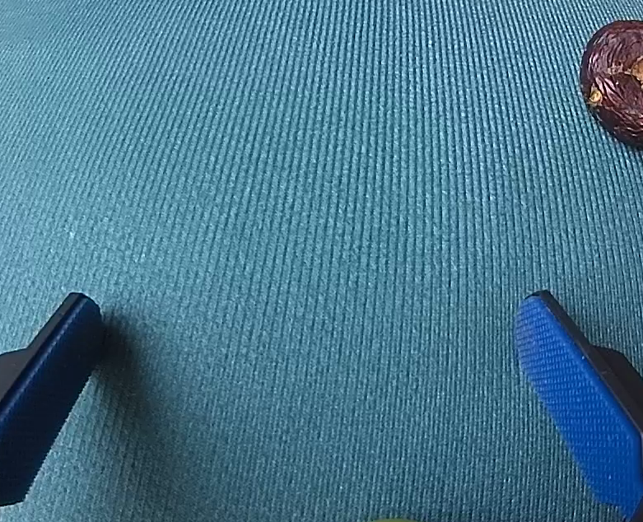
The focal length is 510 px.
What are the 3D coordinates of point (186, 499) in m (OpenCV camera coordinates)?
(-0.028, 0.054, 0.101)

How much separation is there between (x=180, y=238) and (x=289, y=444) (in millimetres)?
58

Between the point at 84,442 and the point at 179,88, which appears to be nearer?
the point at 84,442

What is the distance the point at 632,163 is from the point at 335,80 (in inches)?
3.86

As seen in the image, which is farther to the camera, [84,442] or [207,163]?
[207,163]

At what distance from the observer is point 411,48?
15.5 centimetres

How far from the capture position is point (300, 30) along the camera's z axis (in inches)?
6.26

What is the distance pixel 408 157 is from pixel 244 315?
6.2 centimetres

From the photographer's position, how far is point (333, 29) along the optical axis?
15.9 cm

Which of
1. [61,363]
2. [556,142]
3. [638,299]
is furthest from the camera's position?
[556,142]

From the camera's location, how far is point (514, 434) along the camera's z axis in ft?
0.35

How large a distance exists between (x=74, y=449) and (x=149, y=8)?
0.503ft

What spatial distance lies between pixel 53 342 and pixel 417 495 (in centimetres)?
8.1

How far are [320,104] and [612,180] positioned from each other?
9.1 cm

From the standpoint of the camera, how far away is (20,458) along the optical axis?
0.238 feet

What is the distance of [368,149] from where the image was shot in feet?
0.45

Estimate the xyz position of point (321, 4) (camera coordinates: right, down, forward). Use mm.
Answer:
(0, -91, 165)

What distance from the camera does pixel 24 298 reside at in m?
0.12

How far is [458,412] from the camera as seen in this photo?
10.8cm

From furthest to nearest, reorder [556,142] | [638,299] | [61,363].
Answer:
[556,142] → [638,299] → [61,363]

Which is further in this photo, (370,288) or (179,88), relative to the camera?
(179,88)

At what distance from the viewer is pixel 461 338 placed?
115 millimetres

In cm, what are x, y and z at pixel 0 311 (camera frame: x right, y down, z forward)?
(-8.5, 1.8, 11.7)
